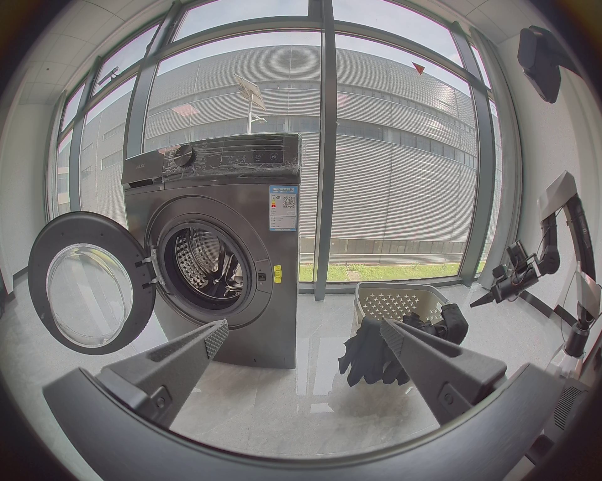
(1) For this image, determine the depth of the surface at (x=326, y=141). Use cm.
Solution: 80
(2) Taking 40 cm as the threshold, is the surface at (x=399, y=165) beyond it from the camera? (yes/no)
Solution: yes
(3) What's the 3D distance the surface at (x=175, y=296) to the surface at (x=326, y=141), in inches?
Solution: 39
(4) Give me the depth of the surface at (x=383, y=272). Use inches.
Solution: 47
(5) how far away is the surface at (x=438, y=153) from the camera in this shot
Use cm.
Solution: 90
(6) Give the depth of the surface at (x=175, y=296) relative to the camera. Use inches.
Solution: 19
